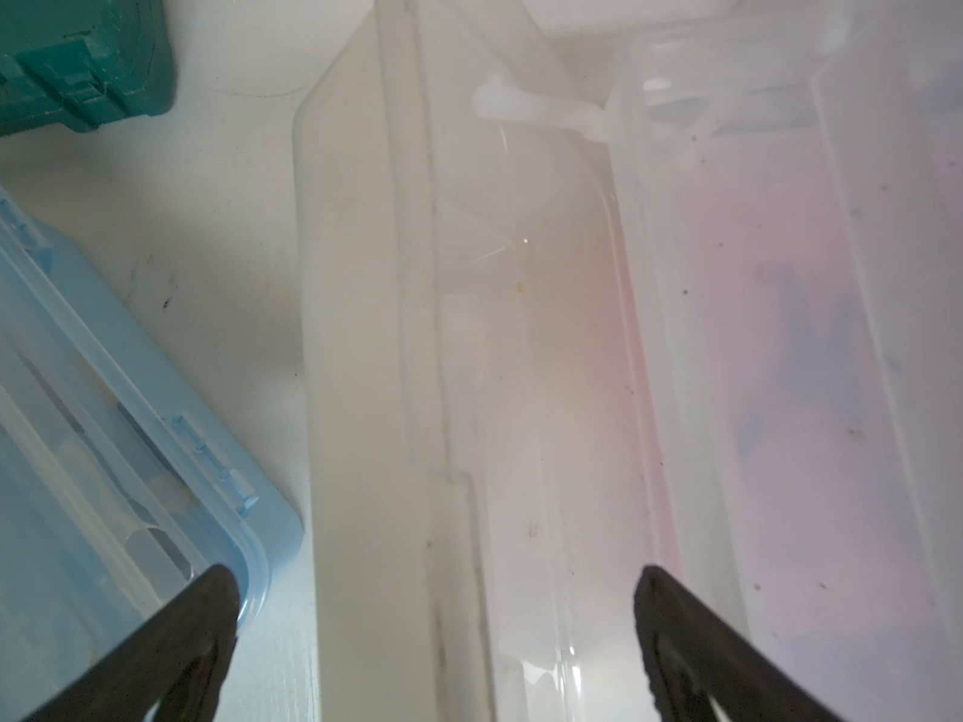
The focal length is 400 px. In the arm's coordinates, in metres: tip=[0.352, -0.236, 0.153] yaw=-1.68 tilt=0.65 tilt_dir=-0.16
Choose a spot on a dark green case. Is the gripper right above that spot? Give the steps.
Dark green case: at (18, 56)
Where the gripper would land: (429, 498)
Error right in the picture ≈ -0.217 m
Error up in the picture ≈ 0.217 m
Picture right, in the arm's axes = (cos(yaw), sin(yaw)) = (cos(-1.68), sin(-1.68)) = (-0.109, -0.994)
Picture up, in the arm's axes = (-sin(yaw), cos(yaw)) = (0.994, -0.109)
Move = error right × picture right + error up × picture up = -0.217 × (-0.109, -0.994) + 0.217 × (0.994, -0.109) = (0.239, 0.192) m
Target = tip + move = (0.352, -0.236) + (0.239, 0.192) = (0.591, -0.044) m
Length of the move = √(0.239² + 0.192²) = 0.307 m
Lined up (within 0.02 m)? 0.307 ≥ 0.02, so no
